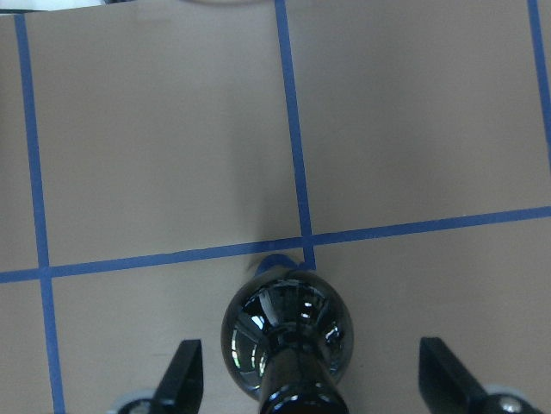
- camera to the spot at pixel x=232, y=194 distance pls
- 369 mm
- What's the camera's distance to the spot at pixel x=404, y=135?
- 375 mm
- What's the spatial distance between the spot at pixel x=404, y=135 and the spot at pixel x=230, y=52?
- 181 mm
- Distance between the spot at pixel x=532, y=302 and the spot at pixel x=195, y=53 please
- 393 mm
